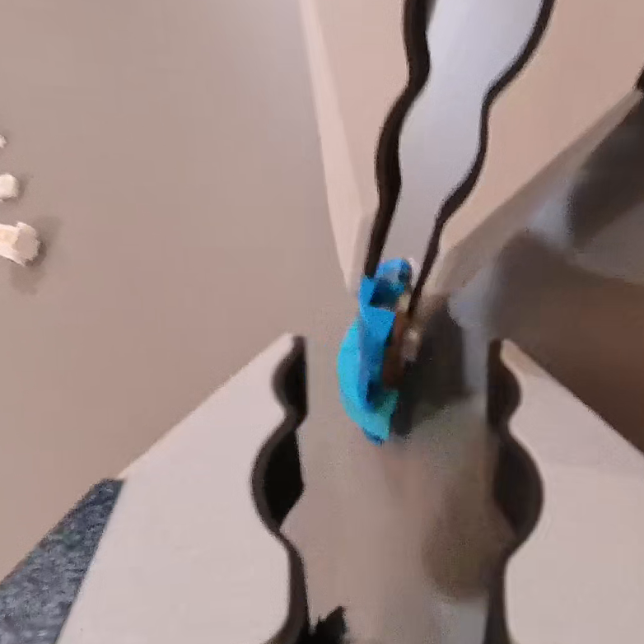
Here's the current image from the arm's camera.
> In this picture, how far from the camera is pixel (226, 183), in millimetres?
239 millimetres
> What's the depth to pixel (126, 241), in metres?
0.251 metres
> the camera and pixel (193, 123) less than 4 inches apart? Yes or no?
no
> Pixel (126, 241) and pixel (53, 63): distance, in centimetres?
12.3 centimetres
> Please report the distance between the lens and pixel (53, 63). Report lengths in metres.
0.328 metres
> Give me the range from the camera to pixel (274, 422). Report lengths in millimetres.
106 millimetres
